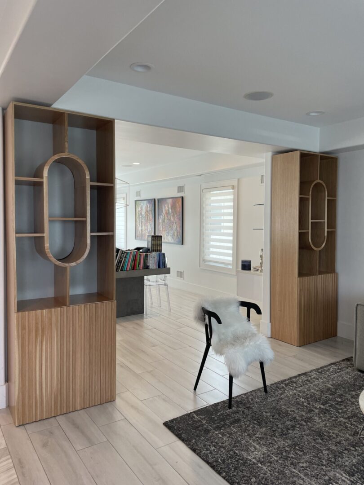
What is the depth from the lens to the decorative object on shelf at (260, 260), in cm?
553.1
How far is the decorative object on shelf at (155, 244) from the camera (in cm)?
595.7
